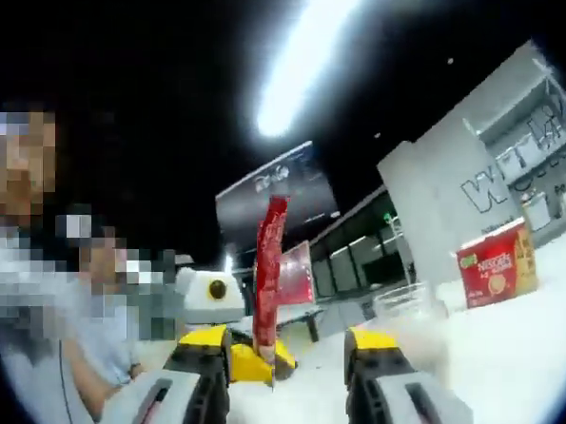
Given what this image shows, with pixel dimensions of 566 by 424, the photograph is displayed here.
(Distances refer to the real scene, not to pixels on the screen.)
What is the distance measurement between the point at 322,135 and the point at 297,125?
14.86 inches

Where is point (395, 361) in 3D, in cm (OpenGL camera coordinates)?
(4.7, -6.1, -5.7)

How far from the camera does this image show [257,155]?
94.69 inches

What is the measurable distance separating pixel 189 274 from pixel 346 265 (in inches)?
189.89

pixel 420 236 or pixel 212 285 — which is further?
pixel 420 236

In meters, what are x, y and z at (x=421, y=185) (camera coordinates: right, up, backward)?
(1.859, 0.407, -2.232)

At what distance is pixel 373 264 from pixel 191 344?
412.1 centimetres

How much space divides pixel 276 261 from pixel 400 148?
10.240 ft

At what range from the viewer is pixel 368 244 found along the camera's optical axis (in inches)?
157.65

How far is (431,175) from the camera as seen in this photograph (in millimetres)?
2240

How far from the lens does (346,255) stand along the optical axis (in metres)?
4.613

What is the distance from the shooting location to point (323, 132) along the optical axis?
2.295 m

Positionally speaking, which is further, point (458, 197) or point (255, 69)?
point (458, 197)

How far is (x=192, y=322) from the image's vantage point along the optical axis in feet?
0.621

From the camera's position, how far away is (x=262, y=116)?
1.909 m

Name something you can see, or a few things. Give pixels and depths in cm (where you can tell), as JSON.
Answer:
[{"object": "jar", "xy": [409, 306]}, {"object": "pouch", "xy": [266, 274], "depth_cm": 14.4}]

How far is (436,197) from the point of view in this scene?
2059 millimetres
